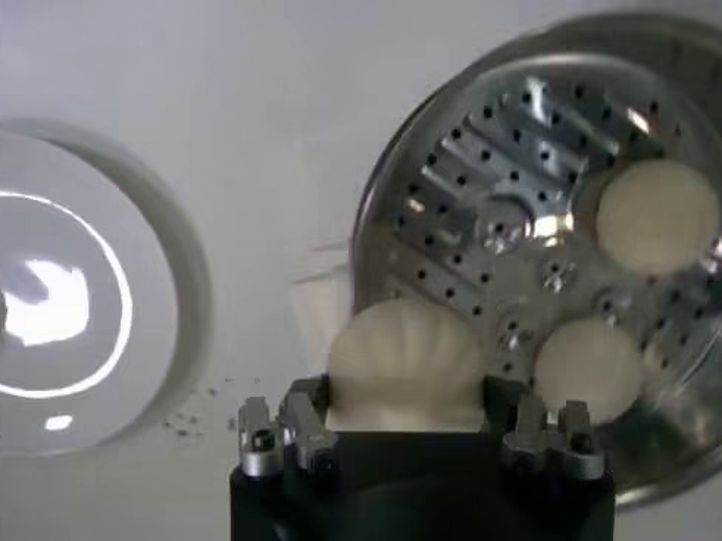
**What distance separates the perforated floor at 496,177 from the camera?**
32.8 cm

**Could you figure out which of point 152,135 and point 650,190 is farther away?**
Point 152,135

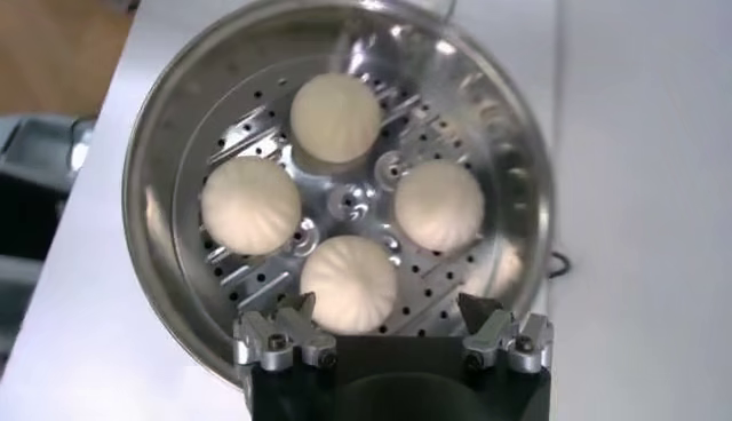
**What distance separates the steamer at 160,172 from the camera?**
27.6 cm

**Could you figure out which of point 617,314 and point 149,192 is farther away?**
Point 617,314

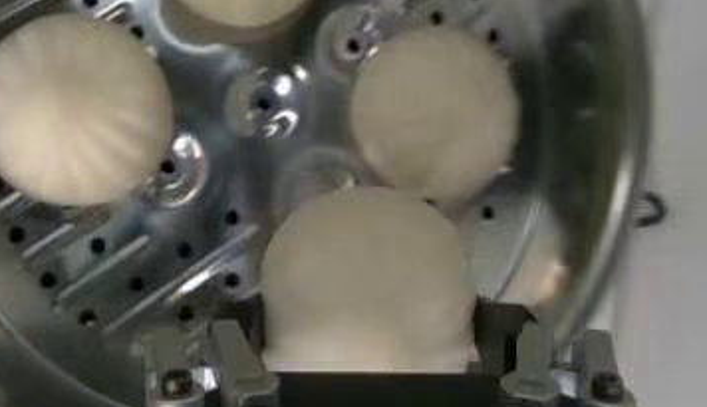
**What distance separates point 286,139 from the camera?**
29.8 cm

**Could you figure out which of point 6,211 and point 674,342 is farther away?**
Point 674,342

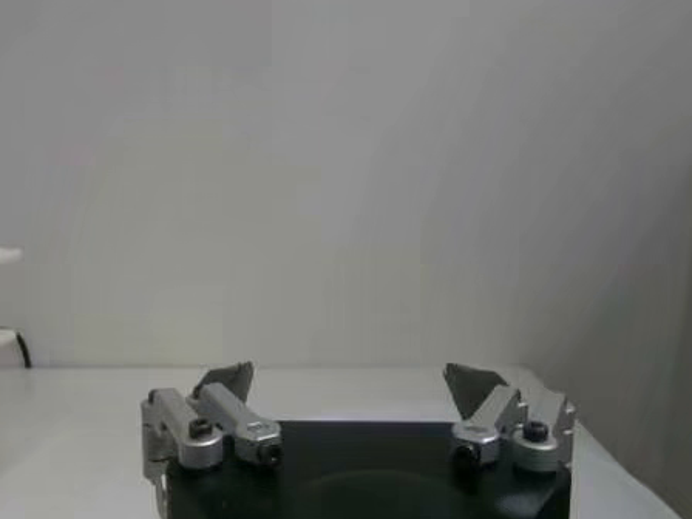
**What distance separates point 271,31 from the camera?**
57.5 cm

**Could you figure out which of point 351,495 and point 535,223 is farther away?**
Point 535,223

